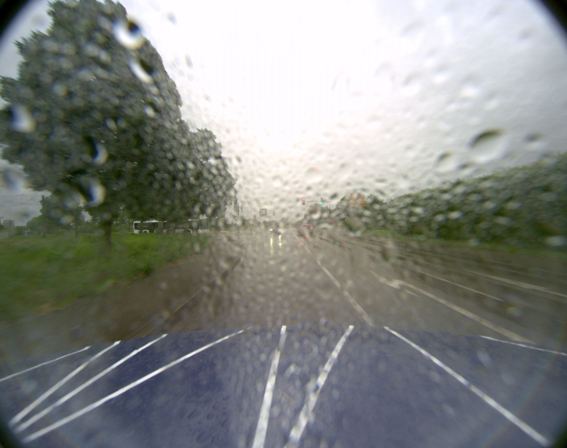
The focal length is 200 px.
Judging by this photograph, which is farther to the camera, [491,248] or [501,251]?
[491,248]

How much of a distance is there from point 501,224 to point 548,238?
1.75 metres

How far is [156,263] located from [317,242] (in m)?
13.3

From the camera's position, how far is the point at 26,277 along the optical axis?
15.5ft

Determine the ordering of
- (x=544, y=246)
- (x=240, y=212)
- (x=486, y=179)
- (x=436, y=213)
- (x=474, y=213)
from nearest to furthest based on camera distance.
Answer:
(x=544, y=246) → (x=486, y=179) → (x=474, y=213) → (x=436, y=213) → (x=240, y=212)

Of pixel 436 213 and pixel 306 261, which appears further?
pixel 436 213

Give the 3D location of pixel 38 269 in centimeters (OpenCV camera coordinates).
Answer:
(-711, 125, 575)

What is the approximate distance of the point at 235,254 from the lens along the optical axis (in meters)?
10.3

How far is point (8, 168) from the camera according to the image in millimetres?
4813

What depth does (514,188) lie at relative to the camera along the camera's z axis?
9.17 meters

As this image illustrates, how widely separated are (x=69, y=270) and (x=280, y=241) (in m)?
14.0

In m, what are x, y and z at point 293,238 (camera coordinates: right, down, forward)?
(0.88, 1.32, 20.45)

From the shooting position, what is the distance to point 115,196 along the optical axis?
20.0 feet

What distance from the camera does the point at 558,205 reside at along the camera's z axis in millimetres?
7798

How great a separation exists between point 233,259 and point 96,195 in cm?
506

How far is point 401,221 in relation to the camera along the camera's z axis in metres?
18.9

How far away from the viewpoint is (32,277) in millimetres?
5039

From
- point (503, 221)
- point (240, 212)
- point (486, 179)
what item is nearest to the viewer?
point (503, 221)

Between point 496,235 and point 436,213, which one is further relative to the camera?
point 436,213

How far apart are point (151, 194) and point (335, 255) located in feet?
27.0

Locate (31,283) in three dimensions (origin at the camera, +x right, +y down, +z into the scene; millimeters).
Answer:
(-6241, 1405, 4916)

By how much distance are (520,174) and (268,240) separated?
53.9ft

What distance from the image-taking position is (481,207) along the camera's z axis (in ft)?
35.3
